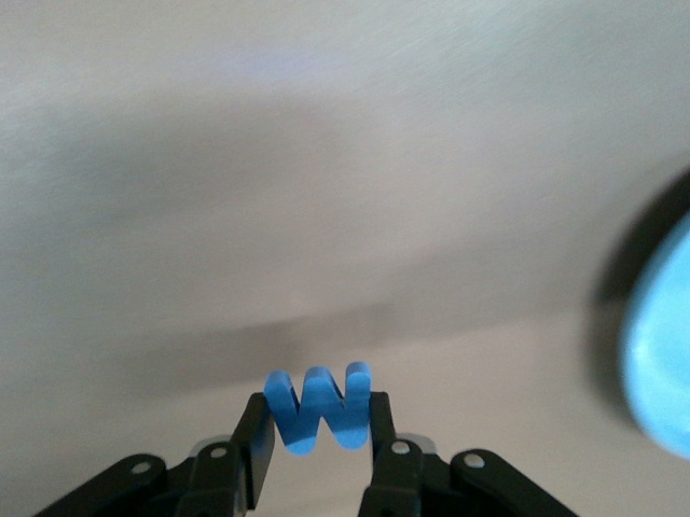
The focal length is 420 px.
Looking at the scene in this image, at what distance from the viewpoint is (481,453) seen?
108mm

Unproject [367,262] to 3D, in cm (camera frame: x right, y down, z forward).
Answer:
(0.9, 0.1, 20.0)

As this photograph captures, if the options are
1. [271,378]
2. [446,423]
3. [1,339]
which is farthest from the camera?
[446,423]

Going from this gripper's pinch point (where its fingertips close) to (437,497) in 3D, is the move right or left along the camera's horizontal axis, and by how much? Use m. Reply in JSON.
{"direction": "right", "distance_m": 0.033}

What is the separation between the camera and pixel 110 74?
160 millimetres

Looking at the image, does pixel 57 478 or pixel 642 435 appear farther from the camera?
pixel 642 435

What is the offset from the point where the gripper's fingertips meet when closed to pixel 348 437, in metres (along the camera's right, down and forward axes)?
(0.011, 0.004, -0.015)

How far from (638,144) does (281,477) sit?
0.846 feet

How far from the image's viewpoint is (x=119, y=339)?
0.20 m

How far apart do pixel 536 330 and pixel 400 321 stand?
77mm

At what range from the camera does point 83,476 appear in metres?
0.23

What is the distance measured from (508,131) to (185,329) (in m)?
0.18

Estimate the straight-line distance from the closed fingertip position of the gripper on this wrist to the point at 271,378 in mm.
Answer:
30

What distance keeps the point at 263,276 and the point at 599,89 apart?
0.17 meters

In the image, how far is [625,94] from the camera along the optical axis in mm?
186

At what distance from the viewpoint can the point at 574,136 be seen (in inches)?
7.50

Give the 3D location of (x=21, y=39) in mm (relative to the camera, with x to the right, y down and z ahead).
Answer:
(-120, -82, 153)

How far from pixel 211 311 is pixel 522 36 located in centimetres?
18.4

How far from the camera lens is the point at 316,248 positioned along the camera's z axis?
0.20 metres

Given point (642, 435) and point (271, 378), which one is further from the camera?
point (642, 435)

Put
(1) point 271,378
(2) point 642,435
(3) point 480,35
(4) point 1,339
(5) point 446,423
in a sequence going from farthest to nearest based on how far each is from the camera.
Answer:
(2) point 642,435 > (5) point 446,423 > (4) point 1,339 > (3) point 480,35 > (1) point 271,378

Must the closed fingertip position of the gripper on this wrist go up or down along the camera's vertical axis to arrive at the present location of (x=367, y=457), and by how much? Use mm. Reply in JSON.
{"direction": "down", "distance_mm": 56}

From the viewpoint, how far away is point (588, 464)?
0.27 meters

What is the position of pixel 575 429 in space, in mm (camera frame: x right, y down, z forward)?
(142, 105, 257)

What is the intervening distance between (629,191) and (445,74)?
0.363ft

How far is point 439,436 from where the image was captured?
9.68 inches

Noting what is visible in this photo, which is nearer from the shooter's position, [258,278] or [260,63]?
[260,63]
